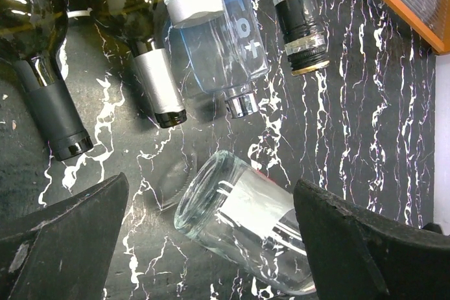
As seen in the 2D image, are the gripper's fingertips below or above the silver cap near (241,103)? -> Below.
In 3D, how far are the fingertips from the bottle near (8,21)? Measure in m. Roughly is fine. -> About 0.17 meters.
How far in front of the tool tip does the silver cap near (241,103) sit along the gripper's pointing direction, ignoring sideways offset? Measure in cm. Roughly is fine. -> About 14 centimeters.
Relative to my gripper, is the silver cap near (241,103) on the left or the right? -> Right.
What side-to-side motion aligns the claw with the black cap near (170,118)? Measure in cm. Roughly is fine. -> Left 4 centimeters.
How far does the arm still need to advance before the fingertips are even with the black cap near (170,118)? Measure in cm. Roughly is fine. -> About 10 centimeters.
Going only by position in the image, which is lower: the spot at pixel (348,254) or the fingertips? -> The spot at pixel (348,254).
